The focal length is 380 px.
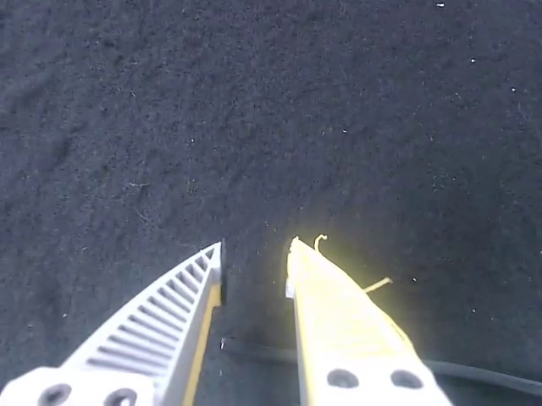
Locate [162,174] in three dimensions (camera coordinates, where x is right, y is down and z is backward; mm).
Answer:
(-45, -10, -175)

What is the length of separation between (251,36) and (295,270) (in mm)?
140

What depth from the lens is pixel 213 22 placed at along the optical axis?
0.208 meters

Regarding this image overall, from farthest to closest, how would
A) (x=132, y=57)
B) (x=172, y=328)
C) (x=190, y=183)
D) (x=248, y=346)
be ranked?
1. (x=132, y=57)
2. (x=190, y=183)
3. (x=248, y=346)
4. (x=172, y=328)

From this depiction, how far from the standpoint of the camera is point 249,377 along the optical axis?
14.8cm

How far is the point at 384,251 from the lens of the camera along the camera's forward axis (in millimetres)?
166

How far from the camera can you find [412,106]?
7.57 inches

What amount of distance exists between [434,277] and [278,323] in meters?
0.069

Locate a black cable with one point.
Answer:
[474, 372]

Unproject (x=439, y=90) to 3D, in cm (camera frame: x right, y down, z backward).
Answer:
(9.0, -5.4, -19.6)

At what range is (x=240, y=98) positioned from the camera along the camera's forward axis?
19.1cm

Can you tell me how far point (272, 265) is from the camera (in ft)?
0.533

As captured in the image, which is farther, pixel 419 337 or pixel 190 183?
pixel 190 183

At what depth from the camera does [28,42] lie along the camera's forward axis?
0.199 m

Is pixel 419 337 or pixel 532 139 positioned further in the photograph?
pixel 532 139

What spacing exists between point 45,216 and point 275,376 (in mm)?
117

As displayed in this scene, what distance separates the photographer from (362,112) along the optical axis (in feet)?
0.625
